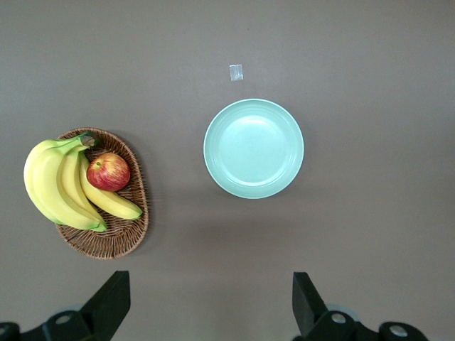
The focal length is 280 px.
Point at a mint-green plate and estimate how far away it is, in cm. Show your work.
Pixel: (253, 141)
Edges: (204, 148), (303, 148)
Span in the image = 303 - 204 = 99 px
True span ~ 19.5 cm
Distance = focal length * true span / span in the image = 280 * 19.5 / 99 = 55.2 cm
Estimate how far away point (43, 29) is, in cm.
54.5
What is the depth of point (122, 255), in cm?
59.0
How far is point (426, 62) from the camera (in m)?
0.53
